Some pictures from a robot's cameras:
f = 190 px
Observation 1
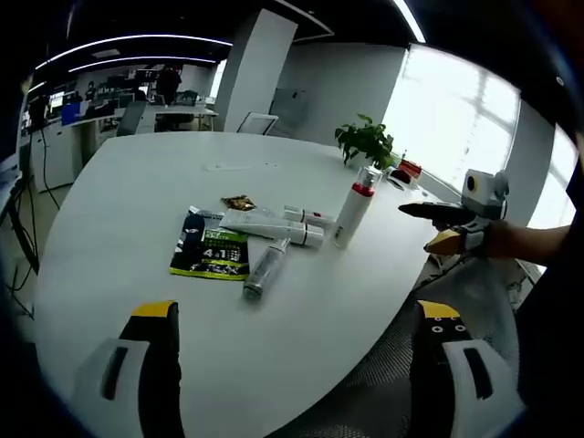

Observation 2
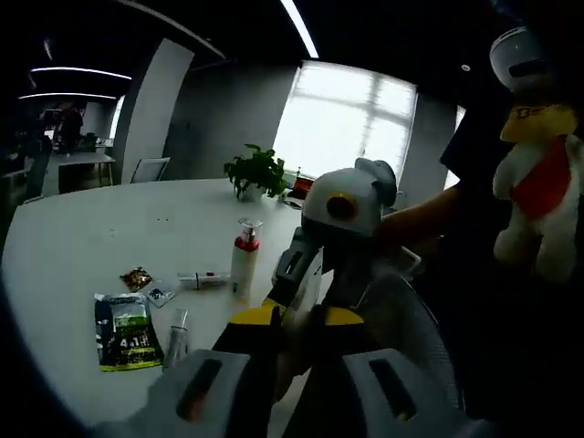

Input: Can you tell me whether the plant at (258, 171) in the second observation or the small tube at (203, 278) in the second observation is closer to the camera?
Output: the small tube
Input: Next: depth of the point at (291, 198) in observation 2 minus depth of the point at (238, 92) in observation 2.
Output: approx. -39.0 inches
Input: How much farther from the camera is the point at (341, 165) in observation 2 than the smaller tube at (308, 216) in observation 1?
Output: 81.9 inches
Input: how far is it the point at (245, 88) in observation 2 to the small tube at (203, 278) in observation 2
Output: approx. 125.5 inches
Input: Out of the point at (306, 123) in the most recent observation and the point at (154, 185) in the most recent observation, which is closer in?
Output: the point at (154, 185) in the most recent observation
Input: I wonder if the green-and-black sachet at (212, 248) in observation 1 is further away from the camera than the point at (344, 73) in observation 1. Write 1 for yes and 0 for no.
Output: 0
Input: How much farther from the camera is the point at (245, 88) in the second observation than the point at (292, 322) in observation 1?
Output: 91.3 inches
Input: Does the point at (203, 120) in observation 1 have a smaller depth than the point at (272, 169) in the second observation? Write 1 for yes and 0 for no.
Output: 0
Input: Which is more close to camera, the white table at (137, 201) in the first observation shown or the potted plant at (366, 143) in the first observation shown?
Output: the white table
